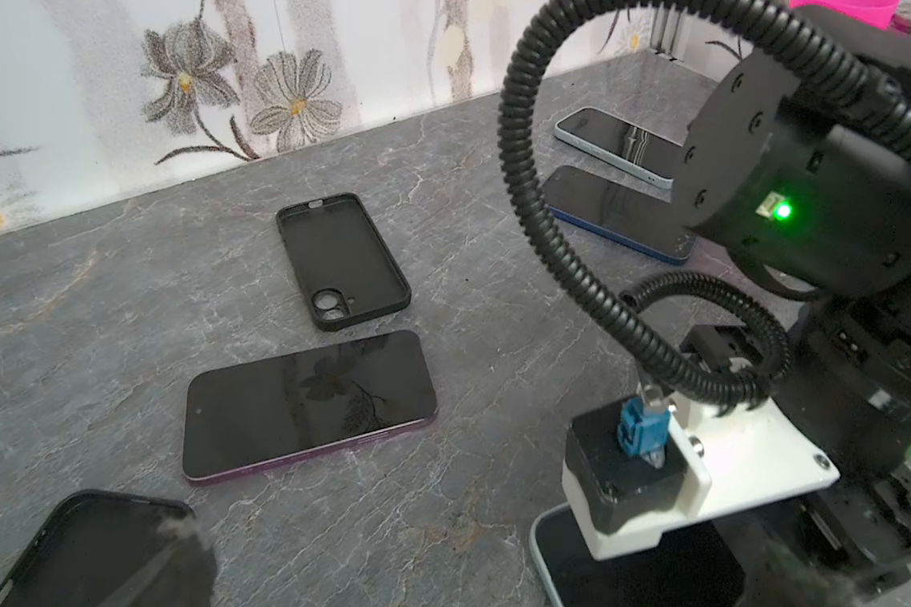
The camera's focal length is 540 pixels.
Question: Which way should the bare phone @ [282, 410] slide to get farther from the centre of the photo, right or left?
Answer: Left

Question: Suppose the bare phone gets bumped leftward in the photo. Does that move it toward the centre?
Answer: No

